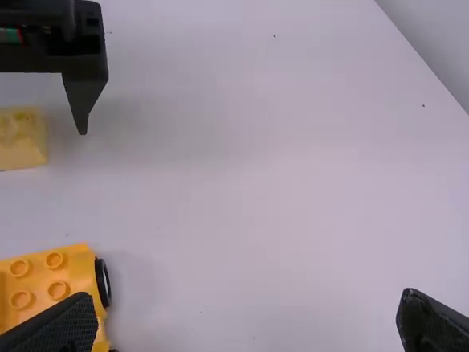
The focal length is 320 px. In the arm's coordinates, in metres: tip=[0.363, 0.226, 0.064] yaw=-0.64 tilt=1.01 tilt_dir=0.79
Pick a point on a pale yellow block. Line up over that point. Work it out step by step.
Pale yellow block: at (14, 128)
Spot straight below the gripper: (208, 342)
Gap right in the picture ≈ -0.131 m
Gap up in the picture ≈ 0.116 m
Picture right, in the arm's axes = (cos(yaw), sin(yaw)) = (cos(-0.64), sin(-0.64)) = (0.802, -0.597)
Picture up, in the arm's axes = (-sin(yaw), cos(yaw)) = (0.597, 0.802)
Move = gap right · picture right + gap up · picture up = -0.131 · (0.802, -0.597) + 0.116 · (0.597, 0.802) = (-0.036, 0.171) m
Goal = tip + move = (0.363, 0.226) + (-0.036, 0.171) = (0.327, 0.397) m
Distance to move = √((-0.036)² + 0.171²) = 0.175 m
Lined up to begin with (within 0.02 m)? 0.175 ≥ 0.02, so no
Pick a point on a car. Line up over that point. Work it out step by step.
Car: at (26, 284)
Spot straight below the gripper: (208, 342)
Gap right in the picture ≈ -0.095 m
Gap up in the picture ≈ 0.022 m
Picture right, in the arm's axes = (cos(yaw), sin(yaw)) = (cos(-0.64), sin(-0.64)) = (0.802, -0.597)
Picture up, in the arm's axes = (-sin(yaw), cos(yaw)) = (0.597, 0.802)
Move = gap right · picture right + gap up · picture up = -0.095 · (0.802, -0.597) + 0.022 · (0.597, 0.802) = (-0.063, 0.074) m
Goal = tip + move = (0.363, 0.226) + (-0.063, 0.074) = (0.300, 0.300) m
Distance to move = √((-0.063)² + 0.074²) = 0.097 m
Lined up to begin with (within 0.02 m)? 0.097 ≥ 0.02, so no
